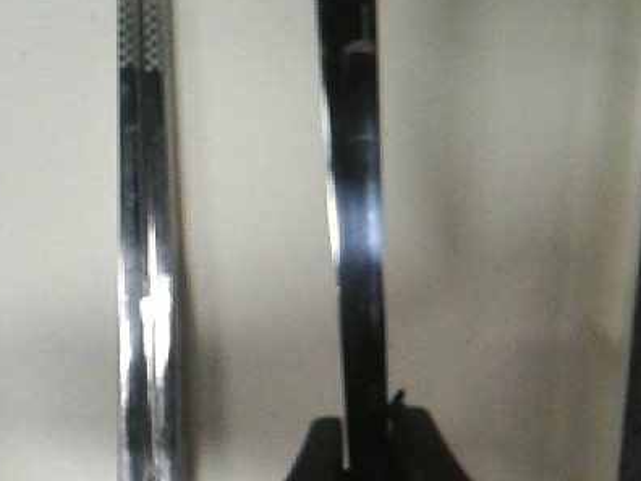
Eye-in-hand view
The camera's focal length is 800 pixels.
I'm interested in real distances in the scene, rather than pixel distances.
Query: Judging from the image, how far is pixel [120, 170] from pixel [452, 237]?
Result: My estimate is 6 centimetres.
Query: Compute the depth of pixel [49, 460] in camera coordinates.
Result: Around 15 centimetres.
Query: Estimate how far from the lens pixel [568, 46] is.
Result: It's about 14 centimetres away.
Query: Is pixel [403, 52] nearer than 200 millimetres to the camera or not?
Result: yes
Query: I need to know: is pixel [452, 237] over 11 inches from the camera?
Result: no
